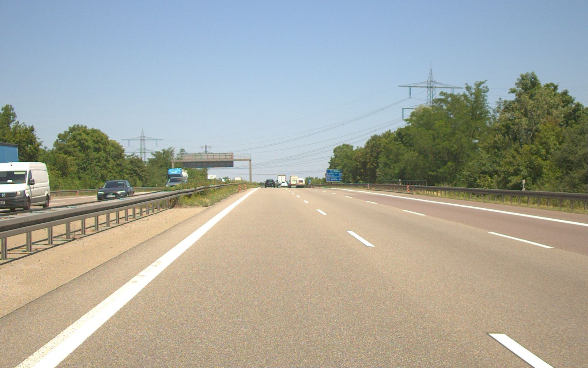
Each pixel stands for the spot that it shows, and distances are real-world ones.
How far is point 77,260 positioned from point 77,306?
6.97 m

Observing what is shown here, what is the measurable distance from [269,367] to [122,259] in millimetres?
10271

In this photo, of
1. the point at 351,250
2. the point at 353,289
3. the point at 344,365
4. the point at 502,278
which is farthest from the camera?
the point at 351,250

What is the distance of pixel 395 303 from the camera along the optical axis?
40.8ft

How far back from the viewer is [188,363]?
8.42m

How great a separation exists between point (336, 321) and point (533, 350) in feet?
7.60

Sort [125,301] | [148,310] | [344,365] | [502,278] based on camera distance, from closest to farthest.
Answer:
1. [344,365]
2. [148,310]
3. [125,301]
4. [502,278]

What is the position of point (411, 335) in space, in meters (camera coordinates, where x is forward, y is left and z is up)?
(9.94, -1.13, -1.46)

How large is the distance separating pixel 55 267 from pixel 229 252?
4146 millimetres

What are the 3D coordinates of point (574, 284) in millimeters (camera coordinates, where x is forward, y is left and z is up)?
(14959, -4031, -1469)

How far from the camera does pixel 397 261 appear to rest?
18.3 metres

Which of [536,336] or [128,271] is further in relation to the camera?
[128,271]

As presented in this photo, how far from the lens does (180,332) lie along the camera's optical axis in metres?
10.0

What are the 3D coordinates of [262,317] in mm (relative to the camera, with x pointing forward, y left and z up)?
(11127, 313, -1442)

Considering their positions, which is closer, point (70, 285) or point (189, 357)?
point (189, 357)

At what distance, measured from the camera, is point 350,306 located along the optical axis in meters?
12.0

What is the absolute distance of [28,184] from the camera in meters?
53.4

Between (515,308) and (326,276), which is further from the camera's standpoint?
(326,276)

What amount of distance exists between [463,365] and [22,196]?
154ft

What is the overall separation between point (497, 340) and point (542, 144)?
65.1 metres

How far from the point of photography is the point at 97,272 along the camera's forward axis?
15959mm

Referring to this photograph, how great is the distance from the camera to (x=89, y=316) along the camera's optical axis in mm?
11153

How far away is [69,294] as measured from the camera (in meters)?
13.1
